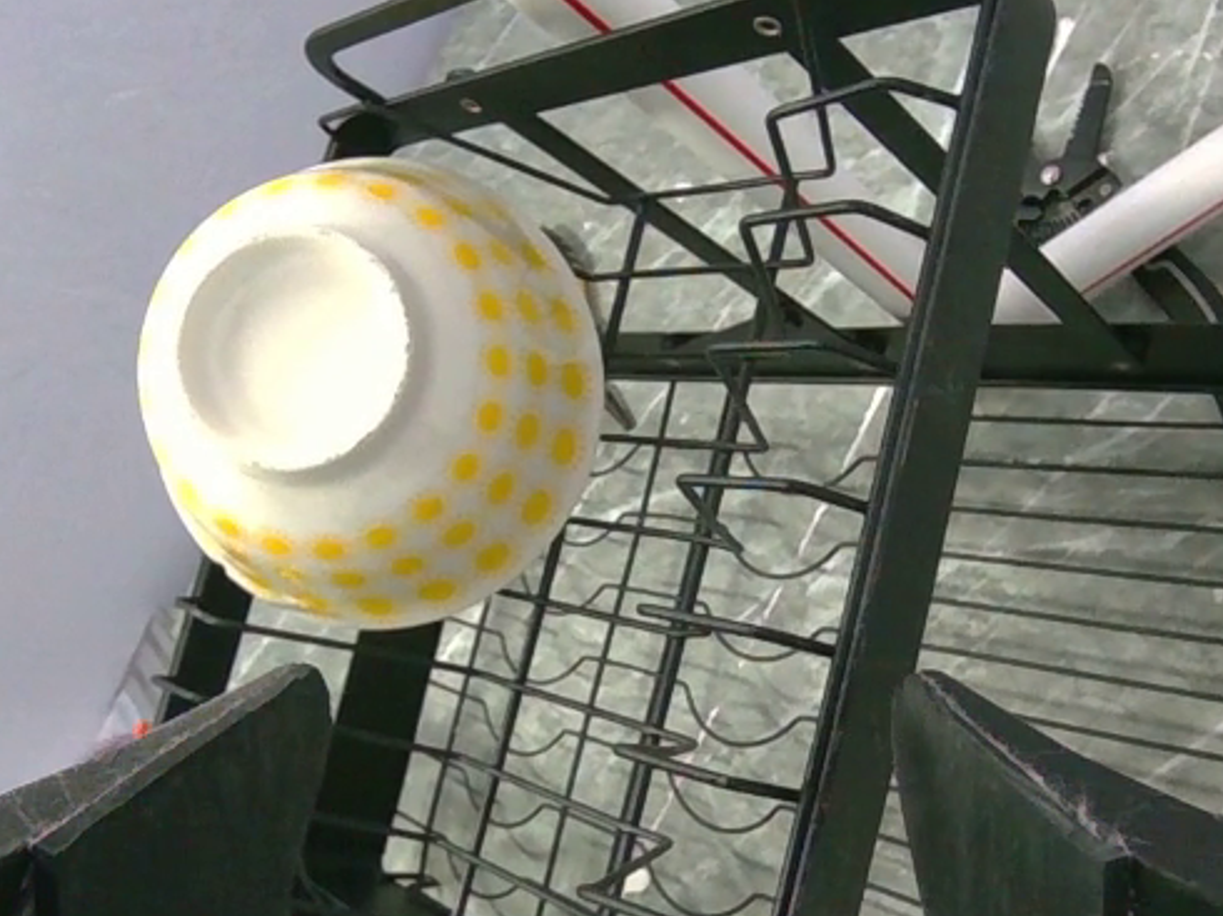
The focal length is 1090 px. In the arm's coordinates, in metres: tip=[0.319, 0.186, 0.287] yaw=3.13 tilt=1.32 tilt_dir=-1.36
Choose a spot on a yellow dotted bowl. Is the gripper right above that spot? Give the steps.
Yellow dotted bowl: pixel (370, 353)
Going straight down, the gripper lands at: (1199, 853)
Gap right in the picture: about -0.075 m
Gap up in the picture: about 0.086 m
Picture right, in the arm's axes = (cos(yaw), sin(yaw)) = (cos(3.13), sin(3.13)) = (-1.000, 0.012)
Picture up, in the arm's axes = (-sin(yaw), cos(yaw)) = (-0.012, -1.000)
Move = gap right * picture right + gap up * picture up = -0.075 * (-1.000, 0.012) + 0.086 * (-0.012, -1.000) = (0.074, -0.087) m
Target = tip + move = (0.319, 0.186) + (0.074, -0.087) = (0.393, 0.099) m
Distance to move = sqrt(0.074^2 + (-0.087)^2) = 0.114 m
Lined up (within 0.02 m)? 0.114 >= 0.02, so no
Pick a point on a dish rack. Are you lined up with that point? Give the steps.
Dish rack: pixel (707, 819)
Going straight down, the gripper lands at: (1199, 853)
Gap right in the picture: about -0.195 m
Gap up in the picture: about 0.027 m
Picture right, in the arm's axes = (cos(yaw), sin(yaw)) = (cos(3.13), sin(3.13)) = (-1.000, 0.012)
Picture up, in the arm's axes = (-sin(yaw), cos(yaw)) = (-0.012, -1.000)
Move = gap right * picture right + gap up * picture up = -0.195 * (-1.000, 0.012) + 0.027 * (-0.012, -1.000) = (0.195, -0.029) m
Target = tip + move = (0.319, 0.186) + (0.195, -0.029) = (0.514, 0.157) m
Distance to move = sqrt(0.195^2 + (-0.029)^2) = 0.197 m
Lined up (within 0.02 m)? 0.197 >= 0.02, so no
